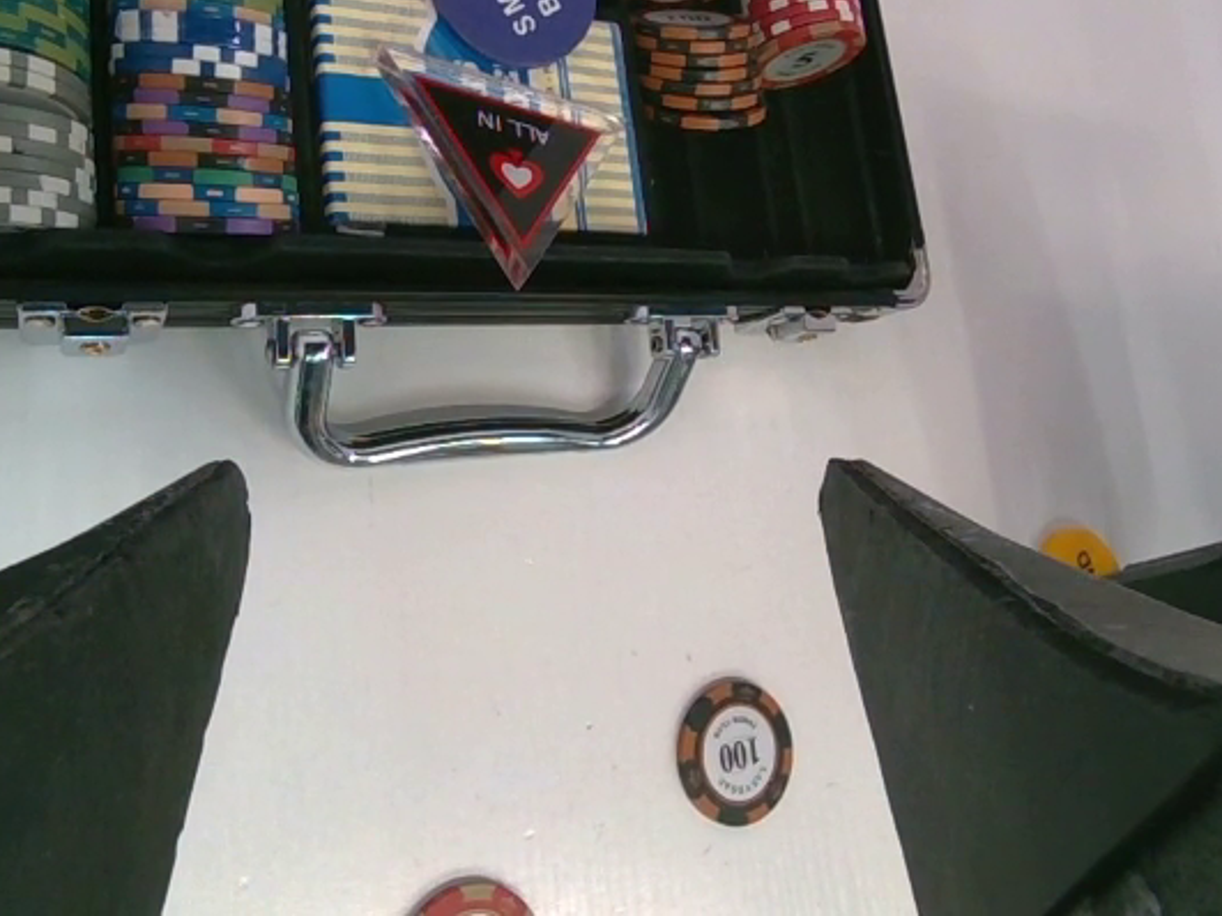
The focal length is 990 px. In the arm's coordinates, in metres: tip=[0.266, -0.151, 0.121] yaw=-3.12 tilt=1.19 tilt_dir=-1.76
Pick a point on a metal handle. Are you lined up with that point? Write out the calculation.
Metal handle: pixel (314, 350)
Going straight down, the gripper lands at: (325, 543)
Offset right in the image ≈ -0.013 m
Offset up in the image ≈ 0.041 m
Image right, in the arm's axes = (cos(yaw), sin(yaw)) = (cos(-3.12), sin(-3.12)) = (-1.000, -0.022)
Image up, in the arm's axes = (-sin(yaw), cos(yaw)) = (0.022, -1.000)
Move = offset right × image right + offset up × image up = -0.013 × (-1.000, -0.022) + 0.041 × (0.022, -1.000) = (0.014, -0.041) m
Goal = tip + move = (0.266, -0.151) + (0.014, -0.041) = (0.280, -0.192) m
Distance to move = √(0.014² + (-0.041)²) = 0.043 m
Lined up (within 0.02 m)? 0.043 ≥ 0.02, so no
